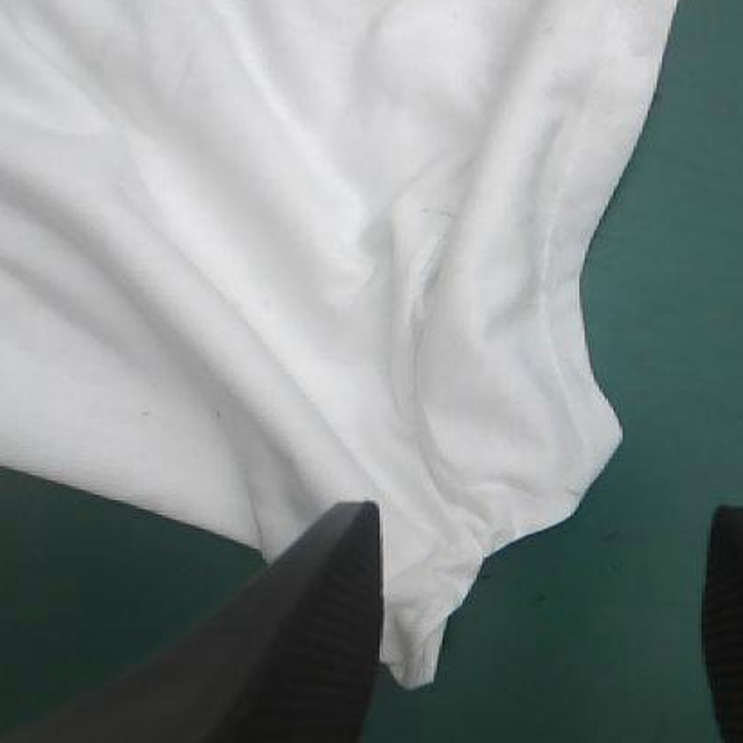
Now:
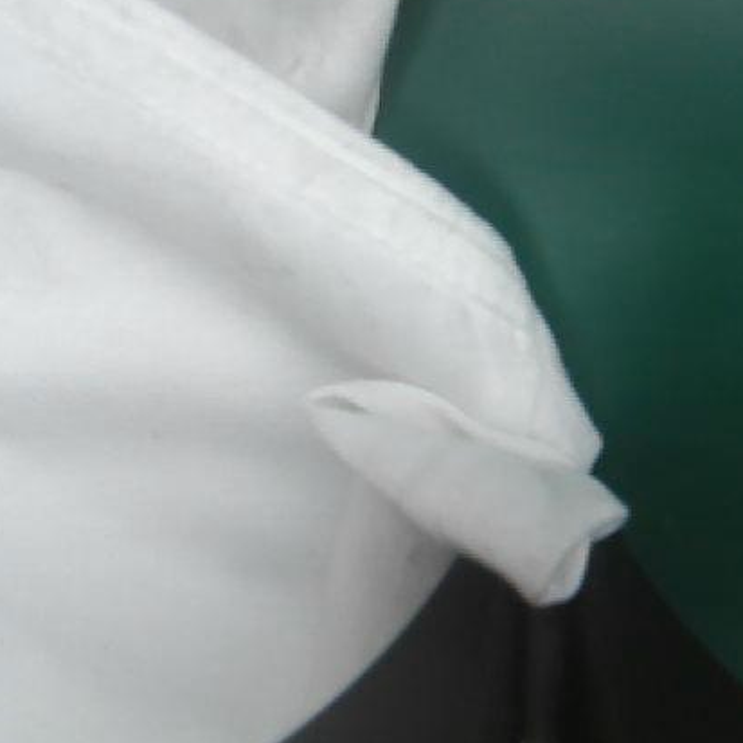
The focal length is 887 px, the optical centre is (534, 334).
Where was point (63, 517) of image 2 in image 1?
[407, 63]
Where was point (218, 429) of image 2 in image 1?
[487, 34]
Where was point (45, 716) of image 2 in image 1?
[370, 155]
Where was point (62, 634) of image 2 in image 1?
[391, 116]
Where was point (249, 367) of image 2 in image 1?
[505, 11]
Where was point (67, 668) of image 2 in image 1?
[389, 132]
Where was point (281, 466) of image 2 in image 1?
[510, 53]
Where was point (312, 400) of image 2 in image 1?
[529, 27]
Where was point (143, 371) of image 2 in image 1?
[461, 5]
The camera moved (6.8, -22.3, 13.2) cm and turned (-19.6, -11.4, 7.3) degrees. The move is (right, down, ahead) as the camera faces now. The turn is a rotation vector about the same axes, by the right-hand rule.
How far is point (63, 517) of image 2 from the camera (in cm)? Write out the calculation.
In image 1: (407, 63)
Lens distortion: small
Corrected for the turn = (407, 63) rotated by (19.6, 11.4, -7.3) degrees = (518, -306)
Disparity in y = -306 - 517 = -823 px
Pixels from centre = -306 - 334 = -640 px
Depth = (focal length × move down - pixels from centre × move ahead) / disparity = (887 × (-22.3) - (-640) × 13.2) / (-823) = (-19780.1 - (-8448)) / (-823) = -11332.1 / (-823) = 13.8 cm
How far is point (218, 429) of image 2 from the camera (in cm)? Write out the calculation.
In image 1: (487, 34)
Lens distortion: small
Corrected for the turn = (487, 34) rotated by (19.6, 11.4, -7.3) degrees = (606, -370)
Disparity in y = -370 - 429 = -799 px
Pixels from centre = -370 - 334 = -704 px
Depth = (focal length × move down - pixels from centre × move ahead) / disparity = (887 × (-22.3) - (-704) × 13.2) / (-799) = (-19780.1 - (-9292.8)) / (-799) = -10487.3 / (-799) = 13.1 cm
